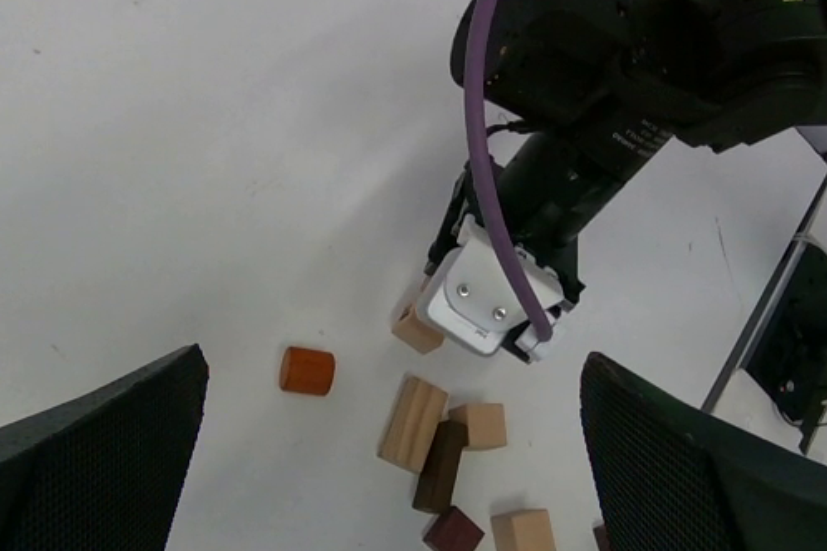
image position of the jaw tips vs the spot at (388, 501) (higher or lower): Higher.
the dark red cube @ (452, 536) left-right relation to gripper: Right.
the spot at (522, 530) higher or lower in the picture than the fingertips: Lower.
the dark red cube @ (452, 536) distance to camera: 431 millimetres.
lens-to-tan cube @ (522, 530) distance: 437 millimetres.
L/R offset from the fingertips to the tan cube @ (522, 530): Right 78 millimetres.
